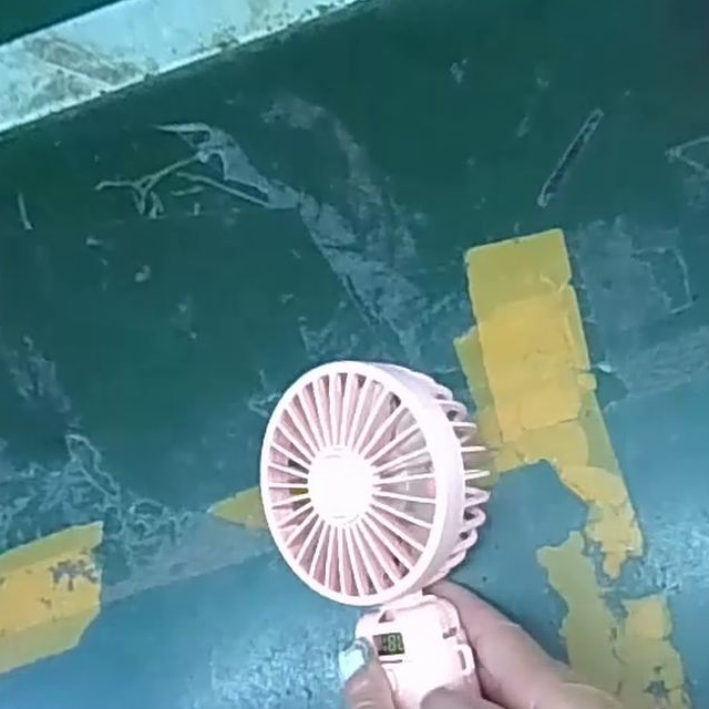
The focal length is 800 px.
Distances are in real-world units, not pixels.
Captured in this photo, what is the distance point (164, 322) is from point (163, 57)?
0.126m

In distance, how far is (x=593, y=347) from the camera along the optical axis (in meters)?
0.344

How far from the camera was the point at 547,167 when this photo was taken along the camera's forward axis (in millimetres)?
373

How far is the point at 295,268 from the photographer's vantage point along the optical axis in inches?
14.90

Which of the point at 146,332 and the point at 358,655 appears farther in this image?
the point at 146,332

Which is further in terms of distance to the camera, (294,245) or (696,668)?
(294,245)

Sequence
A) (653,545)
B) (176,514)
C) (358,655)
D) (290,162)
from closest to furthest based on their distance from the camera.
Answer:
(358,655), (653,545), (176,514), (290,162)

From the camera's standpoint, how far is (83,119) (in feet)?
1.366

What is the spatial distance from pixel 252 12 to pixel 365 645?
0.294 m

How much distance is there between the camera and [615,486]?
1.063ft

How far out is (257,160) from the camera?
397mm

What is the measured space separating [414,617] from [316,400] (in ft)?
0.283

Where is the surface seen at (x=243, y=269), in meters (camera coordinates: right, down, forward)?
(-0.048, -0.035, 0.384)

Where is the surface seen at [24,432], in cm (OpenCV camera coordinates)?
(-14.5, 3.8, 37.5)

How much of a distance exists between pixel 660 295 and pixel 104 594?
27.4 cm

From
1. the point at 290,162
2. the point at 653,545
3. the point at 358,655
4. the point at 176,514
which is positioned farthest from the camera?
the point at 290,162

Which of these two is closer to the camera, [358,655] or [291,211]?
[358,655]

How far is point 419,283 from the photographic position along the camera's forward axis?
36.8cm

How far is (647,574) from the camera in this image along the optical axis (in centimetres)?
31.1

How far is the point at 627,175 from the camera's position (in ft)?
1.192

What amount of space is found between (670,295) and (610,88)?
10.0 cm

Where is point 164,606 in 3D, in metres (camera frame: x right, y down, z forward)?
(-0.081, 0.109, 0.342)

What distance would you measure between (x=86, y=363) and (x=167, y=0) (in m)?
0.173
